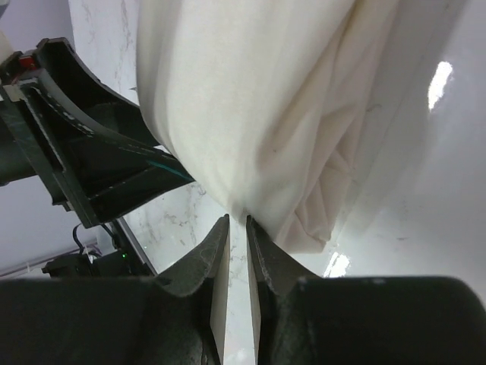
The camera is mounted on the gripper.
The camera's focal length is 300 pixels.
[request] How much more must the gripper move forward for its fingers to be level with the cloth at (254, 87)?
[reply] approx. 3.0cm
